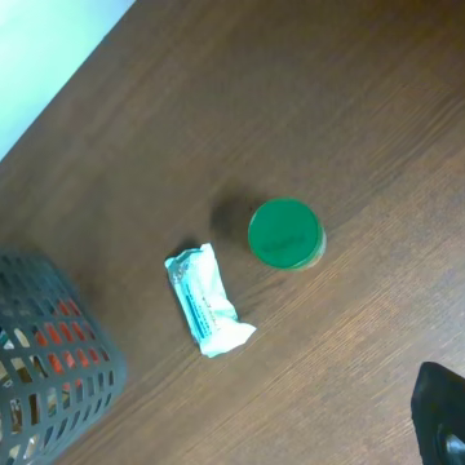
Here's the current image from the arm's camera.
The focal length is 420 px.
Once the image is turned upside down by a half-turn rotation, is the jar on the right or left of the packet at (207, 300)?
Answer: left
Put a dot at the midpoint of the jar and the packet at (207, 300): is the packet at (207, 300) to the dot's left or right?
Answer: left
